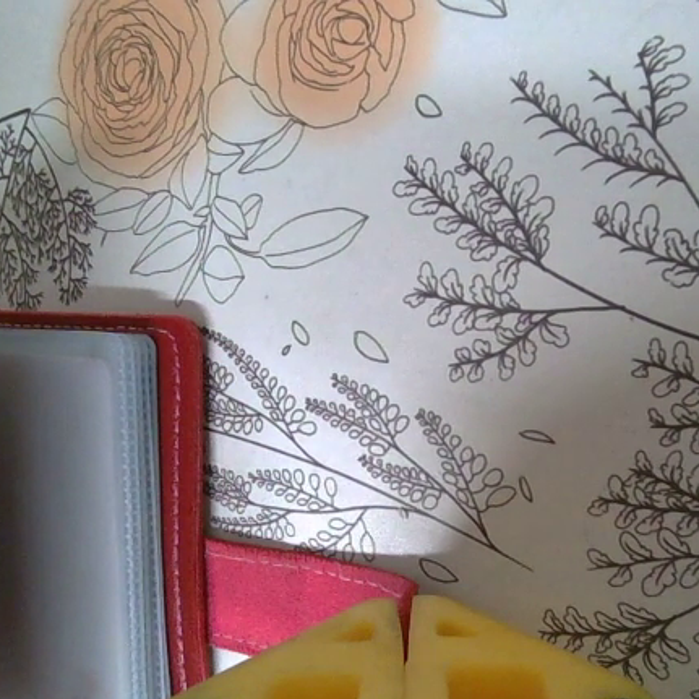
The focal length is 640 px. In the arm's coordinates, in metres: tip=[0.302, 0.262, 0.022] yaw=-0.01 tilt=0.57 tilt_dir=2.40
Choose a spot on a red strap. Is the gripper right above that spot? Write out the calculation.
Red strap: pixel (297, 592)
Where the gripper would land: (426, 607)
Offset right in the image ≈ -0.023 m
Offset up in the image ≈ -0.001 m
Image right, in the arm's axes = (cos(yaw), sin(yaw)) = (cos(-0.01), sin(-0.01)) = (1.000, -0.010)
Image up, in the arm's axes = (-sin(yaw), cos(yaw)) = (0.010, 1.000)
Move = offset right × image right + offset up × image up = -0.023 × (1.000, -0.010) + (-0.001) × (0.010, 1.000) = (-0.023, -0.001) m
Goal = tip + move = (0.302, 0.262) + (-0.023, -0.001) = (0.279, 0.261) m
Length of the move = √((-0.023)² + (-0.001)²) = 0.023 m
Lined up (within 0.02 m)? 0.023 ≥ 0.02, so no
